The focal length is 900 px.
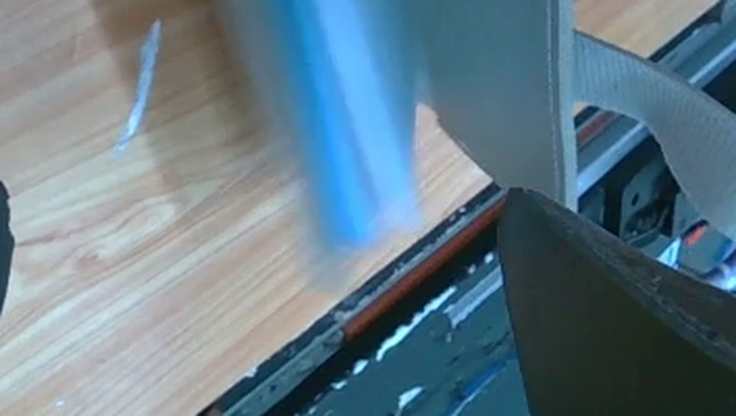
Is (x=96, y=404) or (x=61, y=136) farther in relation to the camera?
(x=96, y=404)

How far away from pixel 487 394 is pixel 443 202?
115 millimetres

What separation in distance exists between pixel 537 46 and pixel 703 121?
0.115 feet

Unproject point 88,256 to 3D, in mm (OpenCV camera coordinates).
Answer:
(-69, 12, 218)

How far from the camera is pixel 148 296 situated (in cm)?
23.9

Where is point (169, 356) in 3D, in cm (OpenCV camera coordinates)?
(-5.6, 4.2, 25.4)

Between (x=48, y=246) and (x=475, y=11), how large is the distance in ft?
0.373

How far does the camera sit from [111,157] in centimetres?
21.0

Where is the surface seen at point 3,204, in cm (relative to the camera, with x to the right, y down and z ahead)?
(-5.9, 0.0, 14.2)

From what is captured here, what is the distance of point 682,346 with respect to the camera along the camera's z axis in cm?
9.3

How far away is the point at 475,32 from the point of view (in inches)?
8.27

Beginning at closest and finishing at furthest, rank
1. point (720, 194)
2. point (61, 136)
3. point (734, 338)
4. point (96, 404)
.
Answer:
point (734, 338), point (720, 194), point (61, 136), point (96, 404)

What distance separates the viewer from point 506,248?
0.502ft

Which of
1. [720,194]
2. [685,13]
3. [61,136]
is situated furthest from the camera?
[685,13]

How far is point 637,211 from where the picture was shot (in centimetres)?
42.6

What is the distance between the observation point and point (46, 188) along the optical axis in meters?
0.201

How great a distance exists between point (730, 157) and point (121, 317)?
150 mm

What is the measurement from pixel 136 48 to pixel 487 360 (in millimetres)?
238

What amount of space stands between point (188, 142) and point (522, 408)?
25.9 cm

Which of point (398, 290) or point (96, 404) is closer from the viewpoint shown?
point (96, 404)

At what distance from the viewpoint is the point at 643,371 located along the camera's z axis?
4.02 inches

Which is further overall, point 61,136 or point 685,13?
point 685,13

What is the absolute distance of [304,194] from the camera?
0.265m
